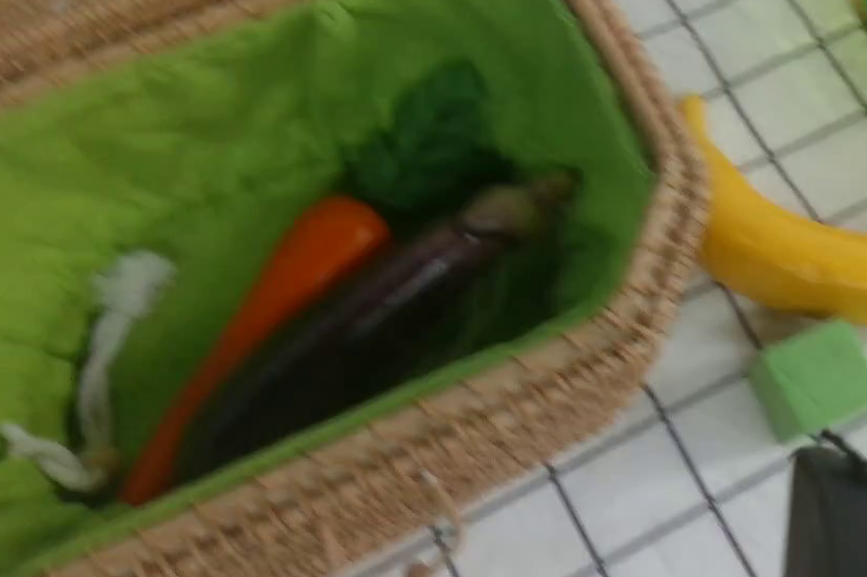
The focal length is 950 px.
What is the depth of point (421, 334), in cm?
32.2
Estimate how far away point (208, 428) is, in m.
0.31
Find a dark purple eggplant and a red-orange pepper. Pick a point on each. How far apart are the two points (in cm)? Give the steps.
Dark purple eggplant: at (368, 339), depth ≈ 31.2 cm
Red-orange pepper: at (294, 269), depth ≈ 33.5 cm
Difference across the image ≈ 3.8 cm
Depth difference = 33.5 − 31.2 = 2.3 cm
Straight-line distance = √(difference across the image² + depth difference²) = √(3.8² + 2.3²) = 4.4 cm
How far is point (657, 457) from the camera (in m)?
0.36
